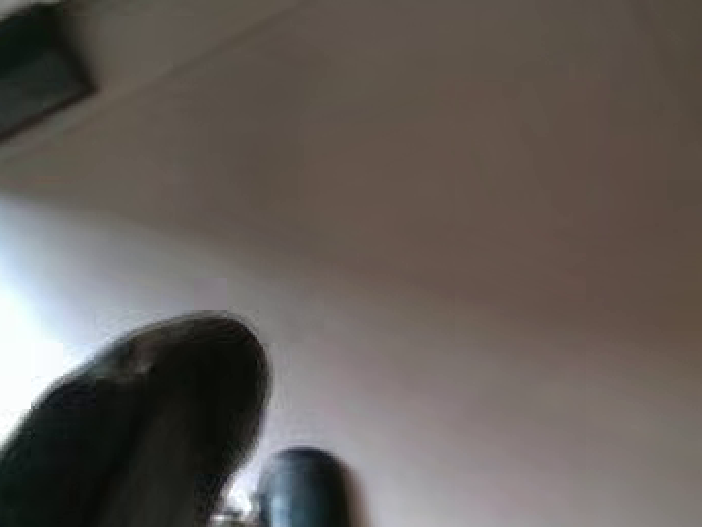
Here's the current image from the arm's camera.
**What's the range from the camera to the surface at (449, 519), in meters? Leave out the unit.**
0.622

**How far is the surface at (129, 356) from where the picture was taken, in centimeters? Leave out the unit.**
8.1

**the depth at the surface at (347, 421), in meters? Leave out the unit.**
0.643

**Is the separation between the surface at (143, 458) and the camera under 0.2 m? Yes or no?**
yes

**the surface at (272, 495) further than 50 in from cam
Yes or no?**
no

